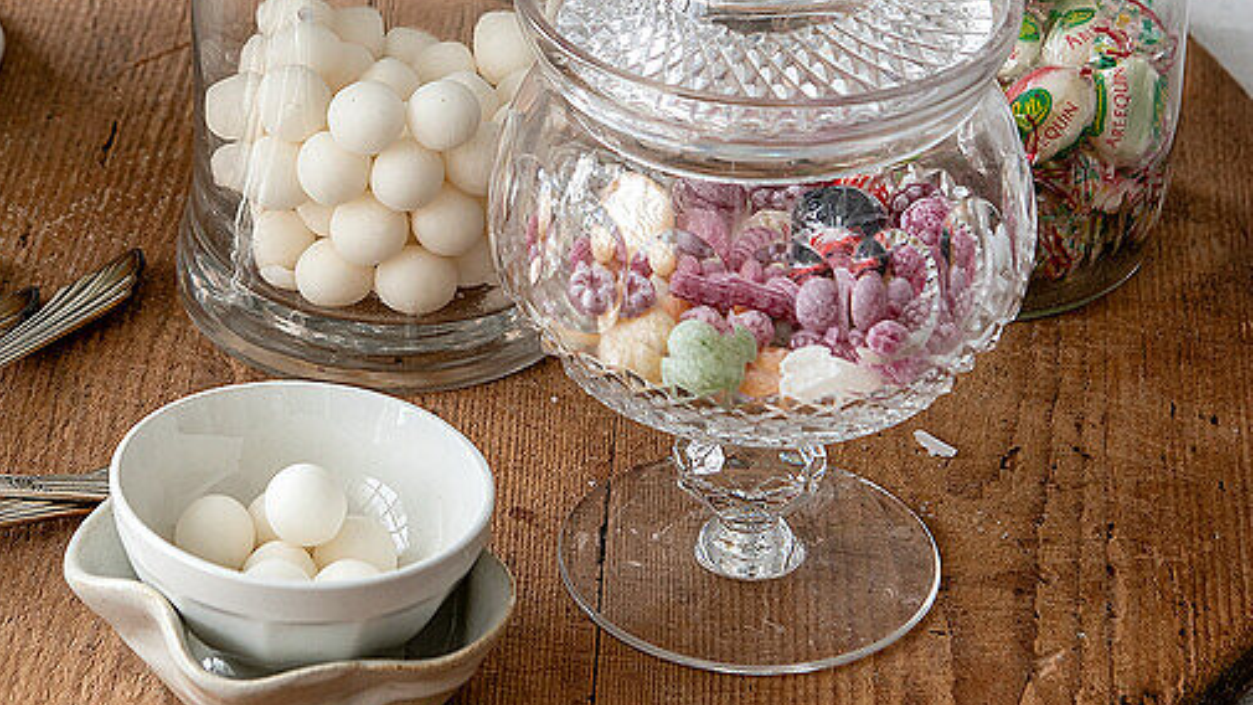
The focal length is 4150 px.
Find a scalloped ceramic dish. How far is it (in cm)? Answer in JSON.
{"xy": [303, 688], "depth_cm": 92.4}
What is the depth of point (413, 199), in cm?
106.3
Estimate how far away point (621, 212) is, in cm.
95.6
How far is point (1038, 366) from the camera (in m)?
1.08
